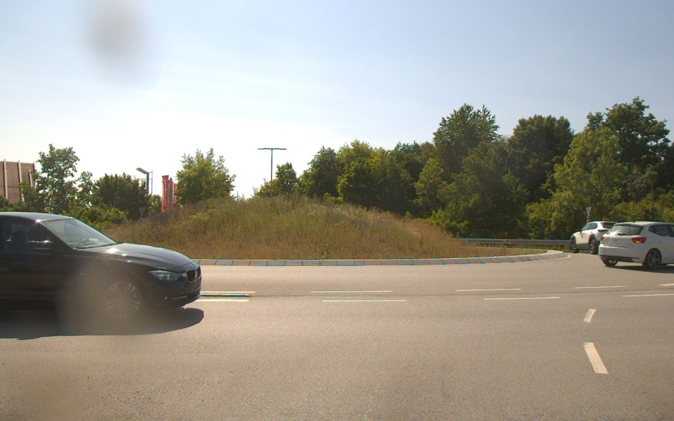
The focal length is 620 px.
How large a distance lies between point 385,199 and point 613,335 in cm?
6259

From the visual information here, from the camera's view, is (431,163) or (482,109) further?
(482,109)

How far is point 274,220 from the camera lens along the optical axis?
26980mm

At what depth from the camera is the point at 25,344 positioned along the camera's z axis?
7.02 m

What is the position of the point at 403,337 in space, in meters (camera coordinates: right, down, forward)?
(0.80, 1.46, 7.44)

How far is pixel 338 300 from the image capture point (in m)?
10.6

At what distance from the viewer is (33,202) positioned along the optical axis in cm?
5932

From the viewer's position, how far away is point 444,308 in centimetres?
982

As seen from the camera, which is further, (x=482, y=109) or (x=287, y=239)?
(x=482, y=109)

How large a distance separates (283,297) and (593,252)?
1243 centimetres

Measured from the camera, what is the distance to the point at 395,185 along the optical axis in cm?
6980

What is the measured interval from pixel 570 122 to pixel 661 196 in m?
22.5

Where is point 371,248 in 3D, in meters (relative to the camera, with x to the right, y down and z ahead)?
(1.33, 1.41, 24.10)

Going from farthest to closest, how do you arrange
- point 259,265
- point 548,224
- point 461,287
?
point 548,224, point 259,265, point 461,287

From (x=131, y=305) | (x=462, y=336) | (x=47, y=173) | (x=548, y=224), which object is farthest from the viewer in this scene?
(x=47, y=173)

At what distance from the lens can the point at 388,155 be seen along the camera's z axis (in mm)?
72121

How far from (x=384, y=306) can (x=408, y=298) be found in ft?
3.66

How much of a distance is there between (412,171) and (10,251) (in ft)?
215

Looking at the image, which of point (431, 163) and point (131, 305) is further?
point (431, 163)

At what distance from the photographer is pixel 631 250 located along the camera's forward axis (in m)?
18.4

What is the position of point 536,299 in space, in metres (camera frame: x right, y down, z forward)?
(3.55, 1.51, 11.03)

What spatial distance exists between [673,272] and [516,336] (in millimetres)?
11952

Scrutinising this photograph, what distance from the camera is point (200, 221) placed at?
28.6 metres
